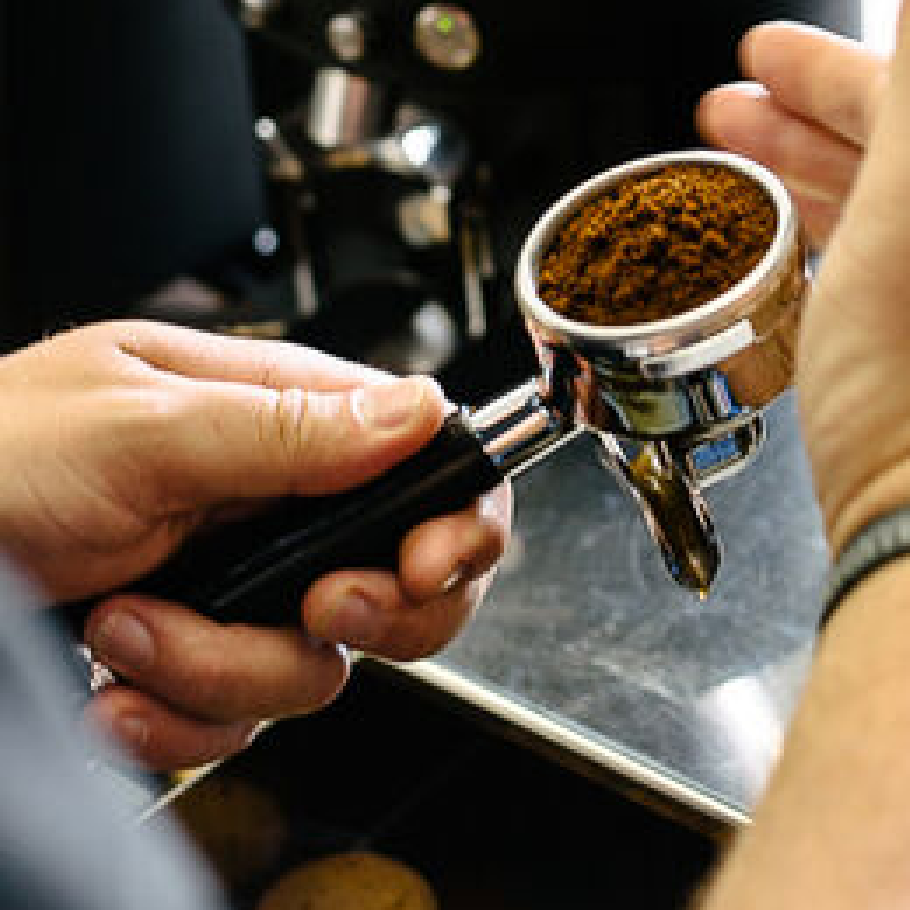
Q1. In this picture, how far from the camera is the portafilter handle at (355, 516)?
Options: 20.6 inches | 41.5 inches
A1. 41.5 inches

